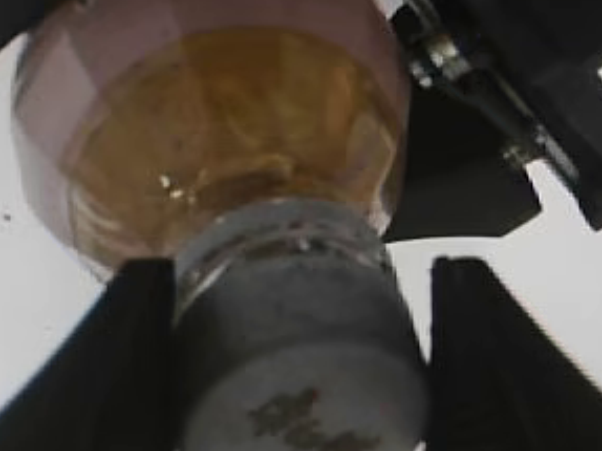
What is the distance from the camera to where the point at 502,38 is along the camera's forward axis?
13.9 cm

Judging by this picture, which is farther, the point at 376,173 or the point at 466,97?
the point at 466,97

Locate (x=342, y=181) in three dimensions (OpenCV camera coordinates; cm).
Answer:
(0.6, -0.6, 14.1)

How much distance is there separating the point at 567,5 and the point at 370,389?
0.198ft

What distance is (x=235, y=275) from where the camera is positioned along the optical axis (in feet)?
0.370

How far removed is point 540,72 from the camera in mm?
144

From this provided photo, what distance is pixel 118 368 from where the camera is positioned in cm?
9.4

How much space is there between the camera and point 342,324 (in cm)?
10.9

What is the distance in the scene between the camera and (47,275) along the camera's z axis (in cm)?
36.5

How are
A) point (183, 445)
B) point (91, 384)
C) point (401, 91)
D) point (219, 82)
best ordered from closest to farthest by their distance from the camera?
point (91, 384) < point (183, 445) < point (219, 82) < point (401, 91)

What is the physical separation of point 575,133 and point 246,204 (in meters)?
0.084

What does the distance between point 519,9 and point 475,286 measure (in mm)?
45

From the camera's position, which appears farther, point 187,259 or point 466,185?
point 466,185

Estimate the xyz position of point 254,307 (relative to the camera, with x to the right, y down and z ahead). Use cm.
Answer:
(-0.5, 0.9, 11.0)

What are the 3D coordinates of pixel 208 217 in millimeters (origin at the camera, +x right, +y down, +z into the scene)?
(-12, -1, 131)

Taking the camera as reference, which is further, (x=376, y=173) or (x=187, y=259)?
(x=376, y=173)

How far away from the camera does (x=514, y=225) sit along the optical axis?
18.9 cm

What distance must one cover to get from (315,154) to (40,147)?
0.039m

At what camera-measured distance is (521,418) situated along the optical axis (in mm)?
86

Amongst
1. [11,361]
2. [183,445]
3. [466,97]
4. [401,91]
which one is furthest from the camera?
[11,361]

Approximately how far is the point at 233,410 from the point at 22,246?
261mm

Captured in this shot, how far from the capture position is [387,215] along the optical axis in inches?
6.13

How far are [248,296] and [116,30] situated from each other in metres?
0.048
